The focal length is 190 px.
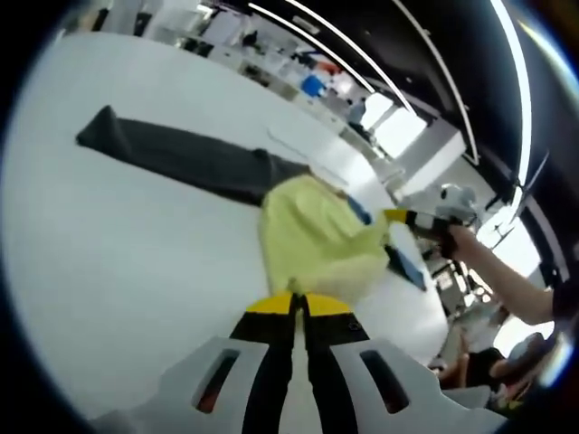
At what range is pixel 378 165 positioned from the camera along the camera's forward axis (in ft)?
8.530

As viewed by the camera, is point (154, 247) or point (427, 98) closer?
point (154, 247)

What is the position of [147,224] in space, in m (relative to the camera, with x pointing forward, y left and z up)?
(0.142, 0.143, -0.012)

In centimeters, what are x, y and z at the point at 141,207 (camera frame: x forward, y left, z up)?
(14.6, 15.6, 0.4)

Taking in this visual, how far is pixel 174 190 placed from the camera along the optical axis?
0.185 metres

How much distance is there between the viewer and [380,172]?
256.5 centimetres

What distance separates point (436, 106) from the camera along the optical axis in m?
3.127

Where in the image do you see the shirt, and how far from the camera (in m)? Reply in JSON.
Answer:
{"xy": [312, 237], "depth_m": 0.289}

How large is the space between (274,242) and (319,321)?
15.8 cm

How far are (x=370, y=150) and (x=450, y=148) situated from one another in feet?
7.842

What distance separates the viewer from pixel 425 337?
1.041 ft

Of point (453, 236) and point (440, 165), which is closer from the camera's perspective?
point (453, 236)

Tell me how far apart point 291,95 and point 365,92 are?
4.676 m

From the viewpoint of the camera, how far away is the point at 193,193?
202mm

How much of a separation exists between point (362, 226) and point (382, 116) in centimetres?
593.2

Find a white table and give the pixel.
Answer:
(109, 235)

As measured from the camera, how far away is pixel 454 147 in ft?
10.069

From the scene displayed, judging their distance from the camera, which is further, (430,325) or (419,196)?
(419,196)

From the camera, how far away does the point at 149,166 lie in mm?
175
